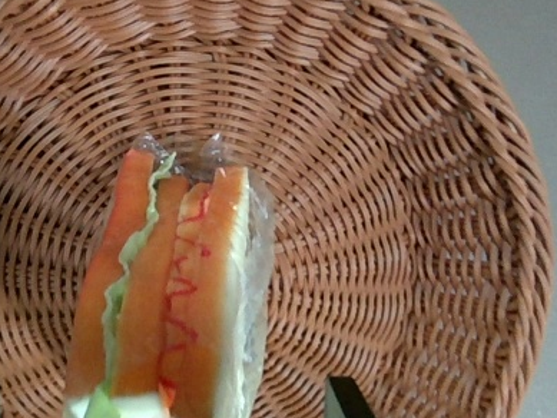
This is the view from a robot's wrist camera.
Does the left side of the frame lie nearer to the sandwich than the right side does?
yes
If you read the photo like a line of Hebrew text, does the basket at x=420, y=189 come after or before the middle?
before
